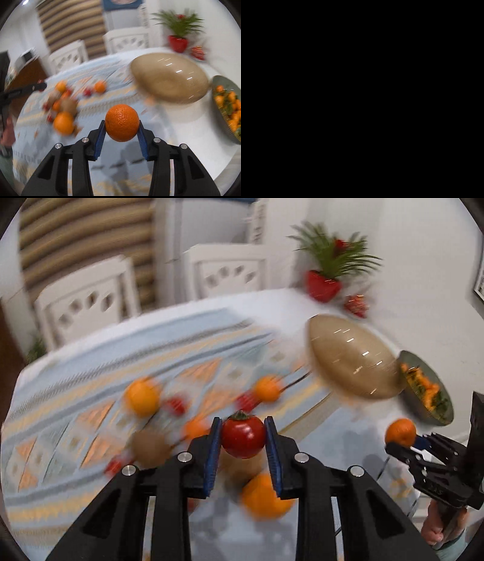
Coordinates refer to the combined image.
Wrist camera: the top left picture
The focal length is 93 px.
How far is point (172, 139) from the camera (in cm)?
16.4
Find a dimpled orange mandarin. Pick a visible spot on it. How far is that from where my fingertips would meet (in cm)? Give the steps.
Where the fingertips would meet: pixel (121, 125), depth ≈ 12.9 cm
Dimpled orange mandarin: pixel (121, 122), depth ≈ 9.5 cm
Ahead = object depth - fingertip depth = 9.5 - 12.9 = -3.4 cm
Right of the fingertips ≈ 0.0 cm
Down from the fingertips ≈ -1.3 cm
Straight-line distance = √(ahead² + right² + down²) = √((-3.4)² + 0.0² + (-1.3)²) = 3.6 cm
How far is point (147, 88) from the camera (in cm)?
27.4
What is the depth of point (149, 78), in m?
0.32
